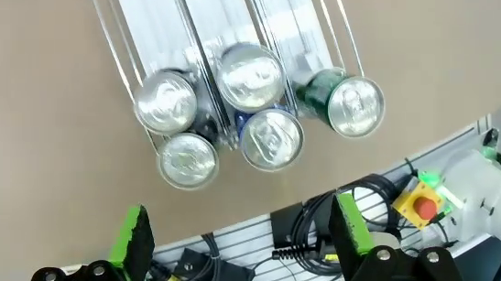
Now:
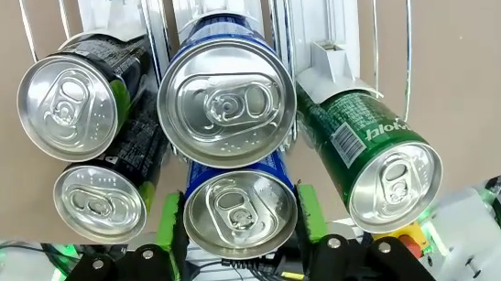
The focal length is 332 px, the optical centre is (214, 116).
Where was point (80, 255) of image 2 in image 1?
[150, 279]
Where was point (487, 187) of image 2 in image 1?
[485, 143]
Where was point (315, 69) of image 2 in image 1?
[301, 69]
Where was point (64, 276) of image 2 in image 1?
out of view
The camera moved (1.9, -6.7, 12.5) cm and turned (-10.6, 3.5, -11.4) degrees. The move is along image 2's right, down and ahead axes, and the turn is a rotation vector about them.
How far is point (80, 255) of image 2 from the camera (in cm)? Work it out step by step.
Same point in image 1: (150, 279)
Lens distortion: too large to triangulate
Depth by eye ≈ 50.7 cm
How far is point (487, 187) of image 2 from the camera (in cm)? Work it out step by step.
Same point in image 1: (485, 143)
Lens distortion: too large to triangulate
Depth by eye ≈ 46.9 cm
